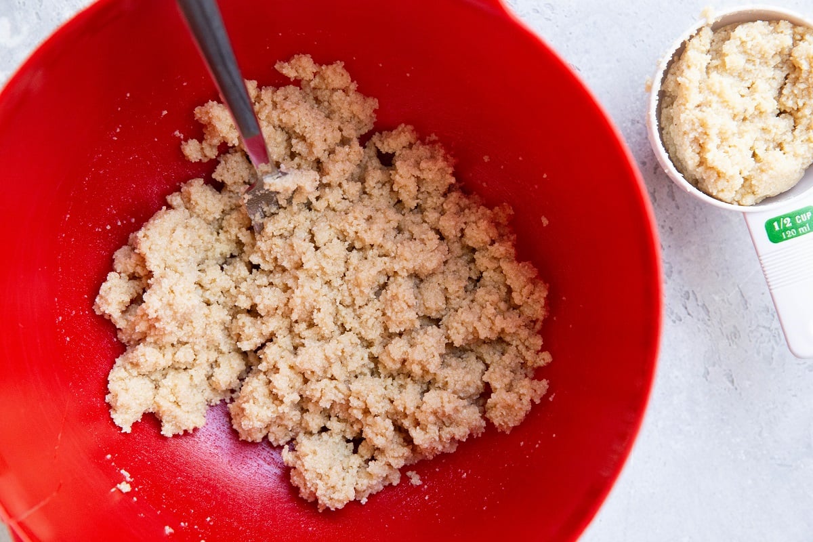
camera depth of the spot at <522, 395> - 38.6 centimeters
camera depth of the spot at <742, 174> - 38.1 centimeters
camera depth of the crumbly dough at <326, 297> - 39.3 centimeters
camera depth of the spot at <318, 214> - 40.1 centimeters
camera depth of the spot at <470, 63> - 37.2 centimeters
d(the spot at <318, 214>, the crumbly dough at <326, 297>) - 3.3 centimeters
